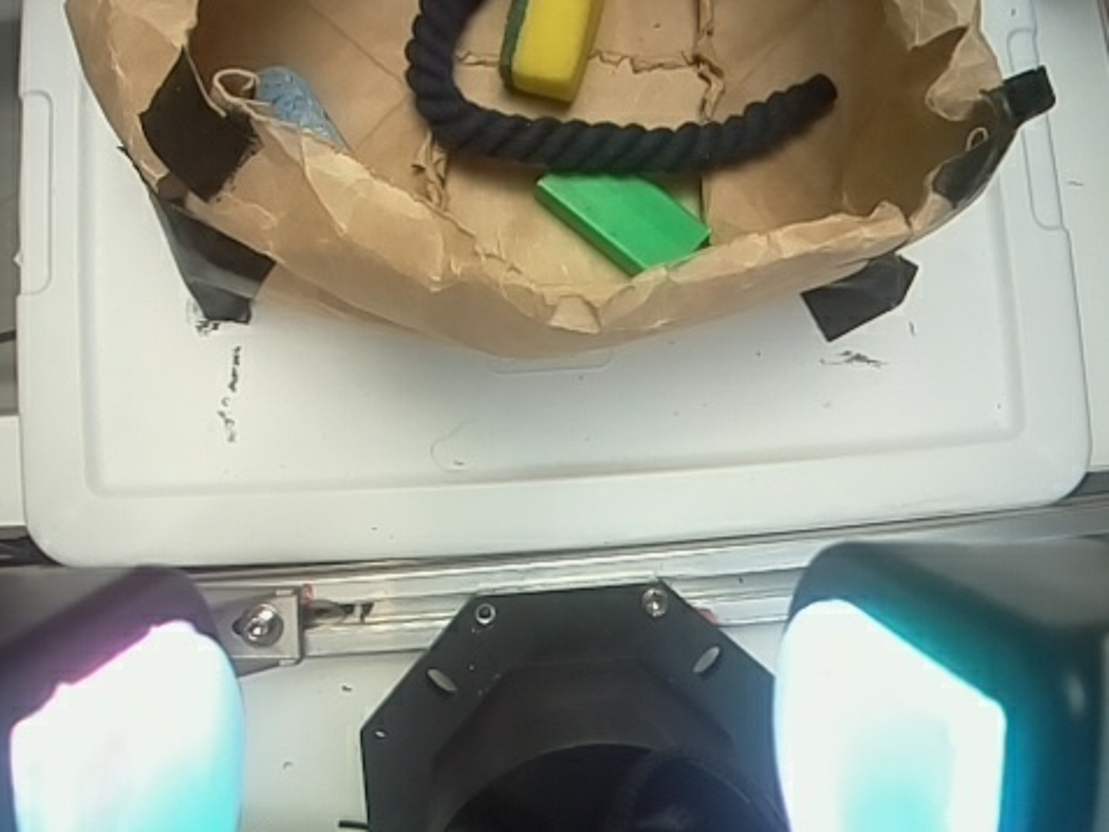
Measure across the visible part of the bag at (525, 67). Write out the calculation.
True span ≈ 23.1 cm
Opposite edges: (84, 67), (996, 67)
Apparent span = 996 - 84 = 912 px
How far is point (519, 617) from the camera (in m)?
0.268
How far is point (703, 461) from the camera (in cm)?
28.6
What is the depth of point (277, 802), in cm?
28.1
